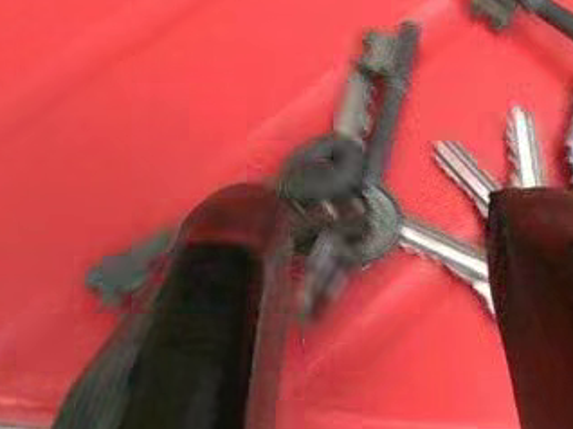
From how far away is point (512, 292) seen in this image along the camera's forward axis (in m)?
0.088

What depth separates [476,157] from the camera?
166 mm

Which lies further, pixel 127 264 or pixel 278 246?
pixel 127 264

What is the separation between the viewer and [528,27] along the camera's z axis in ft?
0.566

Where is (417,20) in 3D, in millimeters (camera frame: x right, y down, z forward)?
(32, -48, 177)

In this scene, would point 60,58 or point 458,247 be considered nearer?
point 458,247

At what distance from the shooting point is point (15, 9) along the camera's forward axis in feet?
0.621

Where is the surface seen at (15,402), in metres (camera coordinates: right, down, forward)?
(-0.059, 0.041, 0.169)

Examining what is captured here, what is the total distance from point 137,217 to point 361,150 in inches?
2.12

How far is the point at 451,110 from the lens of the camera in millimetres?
171

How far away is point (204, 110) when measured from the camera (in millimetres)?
178

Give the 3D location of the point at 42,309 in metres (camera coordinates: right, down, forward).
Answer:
(-0.055, 0.021, 0.172)

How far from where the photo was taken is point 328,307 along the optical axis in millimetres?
162

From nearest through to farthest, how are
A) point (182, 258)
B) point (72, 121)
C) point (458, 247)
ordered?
point (182, 258) < point (458, 247) < point (72, 121)

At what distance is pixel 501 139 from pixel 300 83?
0.165 ft

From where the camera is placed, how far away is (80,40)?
185mm

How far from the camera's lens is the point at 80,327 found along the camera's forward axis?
0.171 metres

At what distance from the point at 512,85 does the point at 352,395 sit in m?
0.081

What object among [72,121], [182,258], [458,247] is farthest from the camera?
[72,121]

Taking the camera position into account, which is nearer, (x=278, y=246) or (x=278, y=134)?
(x=278, y=246)

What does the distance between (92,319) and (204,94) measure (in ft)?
0.191

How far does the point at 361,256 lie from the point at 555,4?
0.249 feet

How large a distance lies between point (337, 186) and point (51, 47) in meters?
0.082
